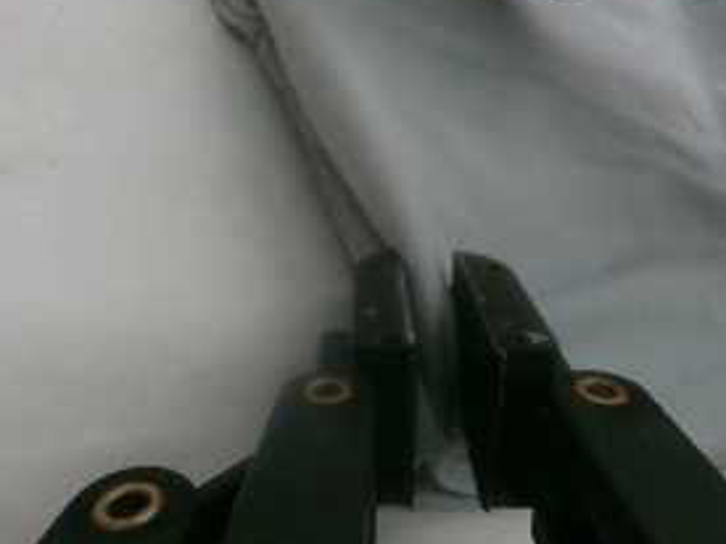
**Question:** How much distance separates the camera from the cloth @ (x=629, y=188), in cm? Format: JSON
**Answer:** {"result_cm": 18.9}

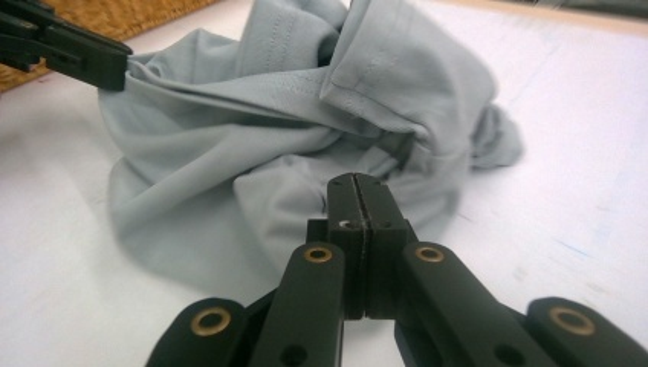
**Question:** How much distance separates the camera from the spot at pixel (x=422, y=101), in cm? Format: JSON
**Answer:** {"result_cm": 14.8}

